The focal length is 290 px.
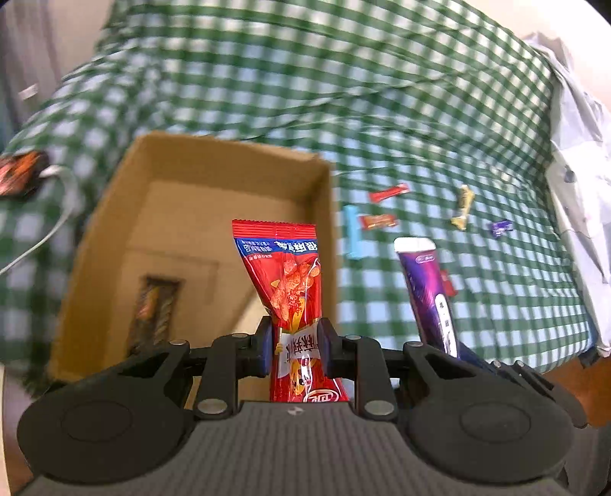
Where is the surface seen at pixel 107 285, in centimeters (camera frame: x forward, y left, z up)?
(30.3, 24.2, -3.9)

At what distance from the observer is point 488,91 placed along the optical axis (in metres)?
0.55

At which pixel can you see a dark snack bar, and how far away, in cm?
[153, 305], 31.6 cm

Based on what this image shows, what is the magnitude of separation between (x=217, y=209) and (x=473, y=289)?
49.6 centimetres

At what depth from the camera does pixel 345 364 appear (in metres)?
0.09

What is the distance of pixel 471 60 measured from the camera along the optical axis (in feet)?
1.61

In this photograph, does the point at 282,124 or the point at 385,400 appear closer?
the point at 385,400

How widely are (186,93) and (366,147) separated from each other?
43.8 centimetres

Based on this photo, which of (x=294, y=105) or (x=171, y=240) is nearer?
(x=171, y=240)

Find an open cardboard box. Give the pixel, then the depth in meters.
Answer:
(325, 214), 0.372 meters

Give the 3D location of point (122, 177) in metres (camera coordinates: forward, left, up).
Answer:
(0.307, 0.226, 0.100)

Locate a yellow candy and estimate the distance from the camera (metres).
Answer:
[463, 208], 0.562 metres

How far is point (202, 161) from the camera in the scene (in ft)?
1.28

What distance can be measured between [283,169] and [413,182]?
1.136 feet

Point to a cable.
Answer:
(71, 196)

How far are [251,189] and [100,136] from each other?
0.27 meters

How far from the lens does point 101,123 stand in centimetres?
34.1

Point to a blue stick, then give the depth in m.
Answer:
[352, 237], 0.488 m

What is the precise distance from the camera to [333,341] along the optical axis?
0.10m

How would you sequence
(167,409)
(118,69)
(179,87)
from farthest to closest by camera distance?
(179,87) > (118,69) > (167,409)

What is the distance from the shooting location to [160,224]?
0.39 meters

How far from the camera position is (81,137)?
0.31m

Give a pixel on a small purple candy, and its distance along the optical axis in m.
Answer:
(501, 228), 0.581 m
